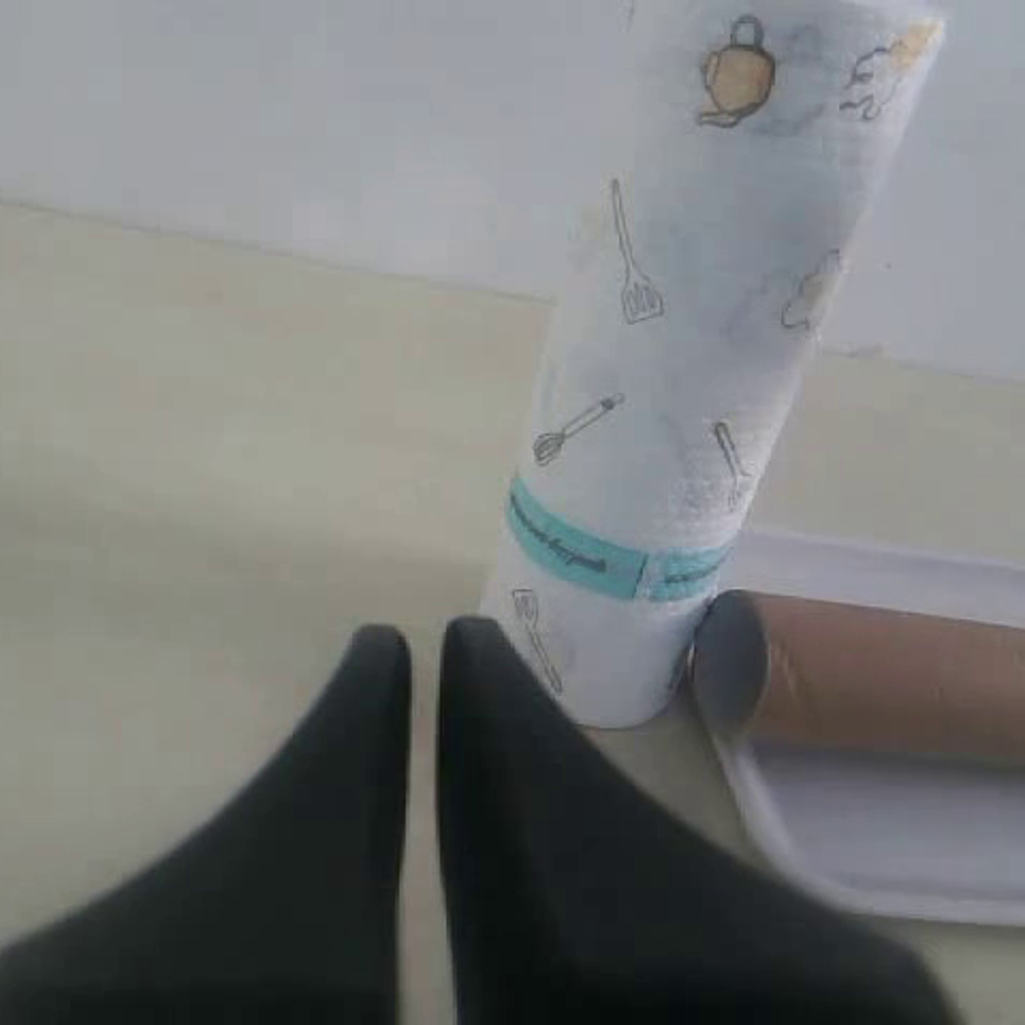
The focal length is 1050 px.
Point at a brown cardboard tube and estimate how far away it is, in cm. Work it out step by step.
Location: (921, 684)
Edges: (897, 753), (914, 613)
Apparent size = sqrt((914 - 897)^2 + (753 - 613)^2) = 141 px
Real size ≈ 4.9 cm
Distance from the camera = focal length * real size / apparent size = 1050 * 4.9 / 141 = 36.5 cm
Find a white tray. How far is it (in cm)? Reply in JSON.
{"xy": [900, 844], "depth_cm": 35.5}
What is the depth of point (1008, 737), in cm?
35.9
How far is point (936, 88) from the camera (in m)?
0.623
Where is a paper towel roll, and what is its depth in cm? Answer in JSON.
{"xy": [707, 364], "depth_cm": 29.8}
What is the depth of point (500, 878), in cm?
7.0
